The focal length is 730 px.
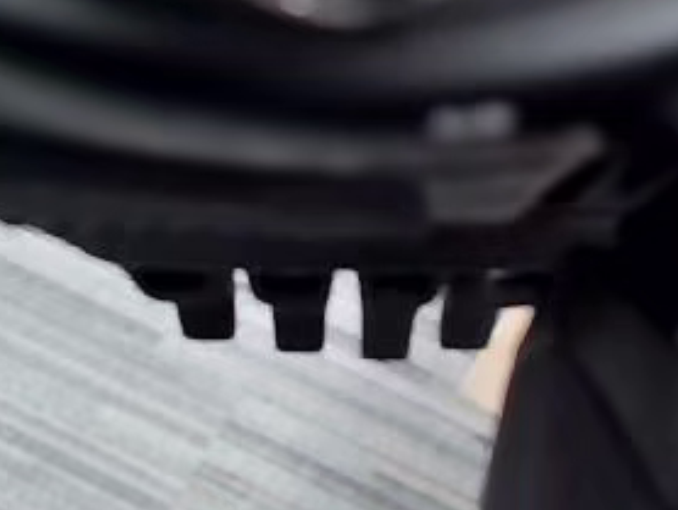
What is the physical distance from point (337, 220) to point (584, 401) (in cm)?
2.4

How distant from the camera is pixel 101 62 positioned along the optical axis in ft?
0.154

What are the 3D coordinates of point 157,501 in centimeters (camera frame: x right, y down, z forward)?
(-14.5, 19.7, 55.6)

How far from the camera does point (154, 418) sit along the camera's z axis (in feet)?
1.955

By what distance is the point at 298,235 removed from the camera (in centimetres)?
6.2

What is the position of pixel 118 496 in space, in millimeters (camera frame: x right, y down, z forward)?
(-175, 192, 553)

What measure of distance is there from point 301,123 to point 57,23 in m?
0.015

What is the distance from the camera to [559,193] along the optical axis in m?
0.054

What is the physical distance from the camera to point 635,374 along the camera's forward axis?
0.165 feet

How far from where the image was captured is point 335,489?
0.583m

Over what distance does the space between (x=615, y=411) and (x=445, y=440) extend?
1.963ft

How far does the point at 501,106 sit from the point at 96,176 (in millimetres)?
28

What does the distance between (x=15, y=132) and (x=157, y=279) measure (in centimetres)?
6.1

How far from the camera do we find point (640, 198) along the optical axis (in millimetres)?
54

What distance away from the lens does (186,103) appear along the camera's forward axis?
4.8 cm

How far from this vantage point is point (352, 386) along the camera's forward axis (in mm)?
642

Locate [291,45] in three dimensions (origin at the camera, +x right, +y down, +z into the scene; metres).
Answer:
(-0.003, -0.013, 0.047)
